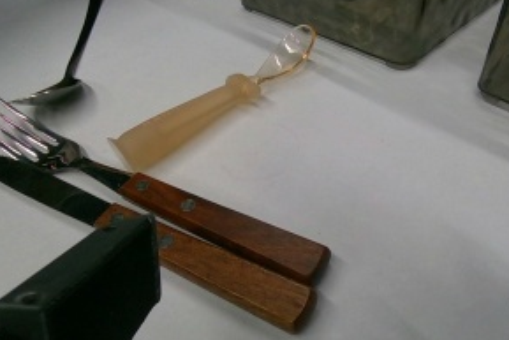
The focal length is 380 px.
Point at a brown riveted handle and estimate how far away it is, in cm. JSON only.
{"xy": [295, 256], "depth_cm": 13.6}
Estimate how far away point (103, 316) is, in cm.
6.6
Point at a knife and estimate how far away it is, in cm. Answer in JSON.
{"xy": [270, 295], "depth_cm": 12.7}
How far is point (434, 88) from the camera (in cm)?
20.1
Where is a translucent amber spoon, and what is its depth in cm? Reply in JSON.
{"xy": [155, 138], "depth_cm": 18.3}
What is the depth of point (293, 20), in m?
0.252
